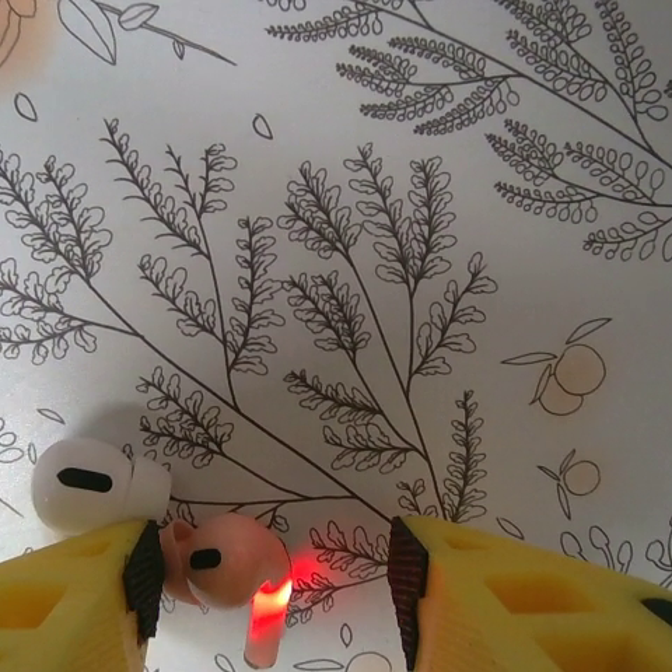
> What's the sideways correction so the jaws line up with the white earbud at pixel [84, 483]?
3.1 centimeters left
